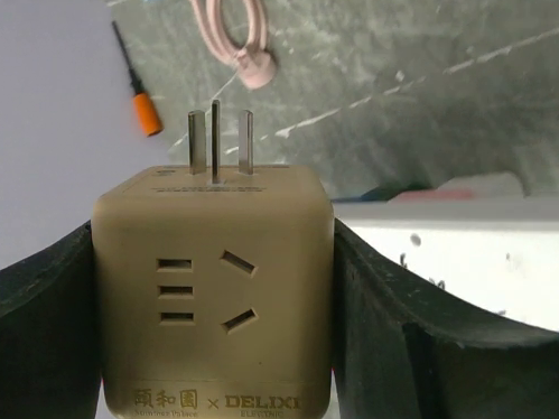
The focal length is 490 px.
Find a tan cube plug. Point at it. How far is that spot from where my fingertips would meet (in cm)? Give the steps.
Where the fingertips would meet: at (224, 224), depth ≈ 14.9 cm
Tan cube plug: at (214, 238), depth ≈ 10.8 cm
Forward = object depth − fingertip depth = 10.8 − 14.9 = -4.1 cm
Right of the fingertips ≈ 0.0 cm
Down from the fingertips ≈ -0.2 cm
Distance = √(forward² + right² + down²) = √((-4.1)² + 0.0² + (-0.2)²) = 4.1 cm
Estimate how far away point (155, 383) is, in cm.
11.3
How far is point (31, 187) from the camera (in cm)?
64.7
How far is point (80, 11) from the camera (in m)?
0.72
